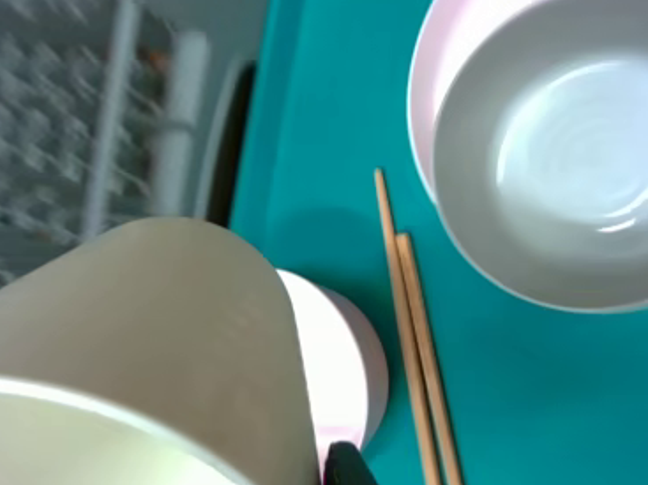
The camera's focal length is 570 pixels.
Taking depth into account, what's the distance between the surface at column 548, row 71 and the surface at column 553, row 140?
0.030 meters.

Determine whether the surface at column 548, row 71 is positioned farther from the camera than the surface at column 322, row 133.
No.

How far into the scene is the surface at column 553, row 140, counting from the camera?
0.259 meters.

Can you tell how far the surface at column 66, row 193 is from the camera?
0.430 meters.

How far does the camera sit from the surface at column 286, row 448?
0.074 meters.

Please give distance of the surface at column 286, row 448 from the surface at column 322, row 133.
0.274 meters.

Under 0.4 meters from the camera, the surface at column 304, row 221?
Yes.

Guess how far the surface at column 322, row 221 is from the lens.
0.331 meters.

